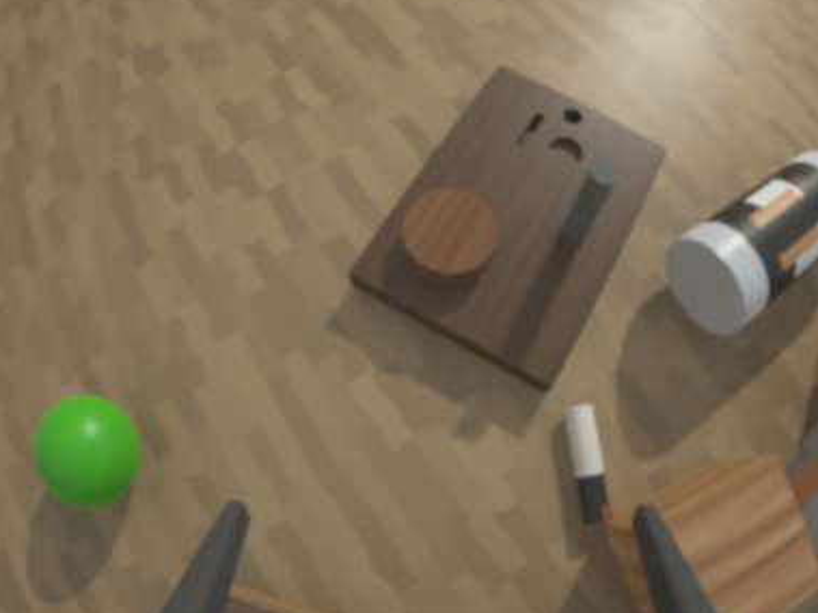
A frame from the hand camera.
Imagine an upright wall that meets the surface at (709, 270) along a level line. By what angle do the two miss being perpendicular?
about 90°
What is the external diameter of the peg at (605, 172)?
about 10 millimeters
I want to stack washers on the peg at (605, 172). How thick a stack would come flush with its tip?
about 43 millimeters
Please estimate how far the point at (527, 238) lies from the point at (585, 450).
about 83 millimeters
